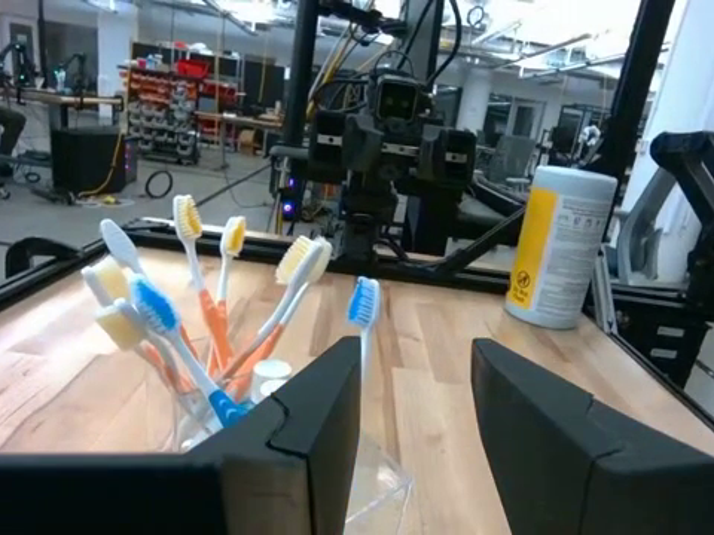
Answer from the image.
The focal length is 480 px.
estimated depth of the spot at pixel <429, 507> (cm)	27.4
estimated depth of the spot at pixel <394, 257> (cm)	63.6
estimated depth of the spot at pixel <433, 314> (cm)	49.8
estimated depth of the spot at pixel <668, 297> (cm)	74.2
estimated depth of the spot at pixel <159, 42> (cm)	411.9
